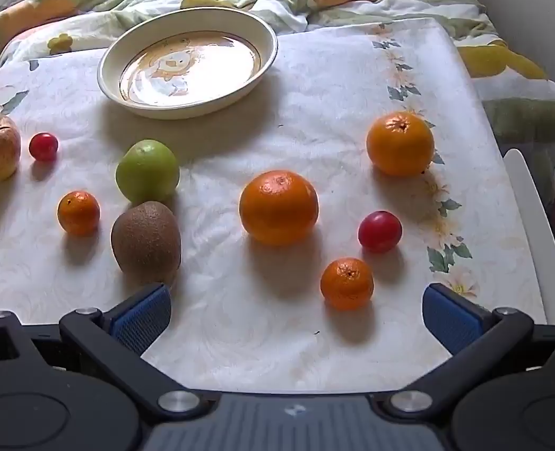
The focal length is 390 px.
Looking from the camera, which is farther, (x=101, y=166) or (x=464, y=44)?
(x=464, y=44)

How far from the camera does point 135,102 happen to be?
37.3 cm

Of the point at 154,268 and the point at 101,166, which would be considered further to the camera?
the point at 101,166

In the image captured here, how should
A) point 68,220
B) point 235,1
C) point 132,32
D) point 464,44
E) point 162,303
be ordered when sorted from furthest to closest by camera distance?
point 235,1
point 464,44
point 132,32
point 68,220
point 162,303

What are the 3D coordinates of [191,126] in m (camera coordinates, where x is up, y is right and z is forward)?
(0.092, -0.081, 0.357)

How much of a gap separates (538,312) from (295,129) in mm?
261

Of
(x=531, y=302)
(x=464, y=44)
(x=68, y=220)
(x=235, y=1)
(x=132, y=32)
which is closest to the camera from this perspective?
(x=531, y=302)

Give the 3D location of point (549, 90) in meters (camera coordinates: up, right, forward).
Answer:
(0.216, 0.451, 0.514)

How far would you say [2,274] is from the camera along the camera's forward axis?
10.92 inches

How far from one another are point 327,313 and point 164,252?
0.116 metres

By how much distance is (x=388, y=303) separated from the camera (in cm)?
26.5

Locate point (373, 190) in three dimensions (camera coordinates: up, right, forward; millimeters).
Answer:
(28, 78, 317)

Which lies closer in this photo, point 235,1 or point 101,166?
point 101,166

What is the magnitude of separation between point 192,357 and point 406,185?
21.5cm

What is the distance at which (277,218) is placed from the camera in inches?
10.52

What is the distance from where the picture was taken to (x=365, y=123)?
35.7cm

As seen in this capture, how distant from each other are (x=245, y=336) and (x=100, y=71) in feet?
0.990

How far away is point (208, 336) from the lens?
254 mm

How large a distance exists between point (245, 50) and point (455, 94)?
0.236 m

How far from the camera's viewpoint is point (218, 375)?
23.9 centimetres

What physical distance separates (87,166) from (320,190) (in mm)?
215

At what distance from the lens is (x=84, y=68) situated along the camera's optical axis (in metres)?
0.422

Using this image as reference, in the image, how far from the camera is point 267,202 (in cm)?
26.8
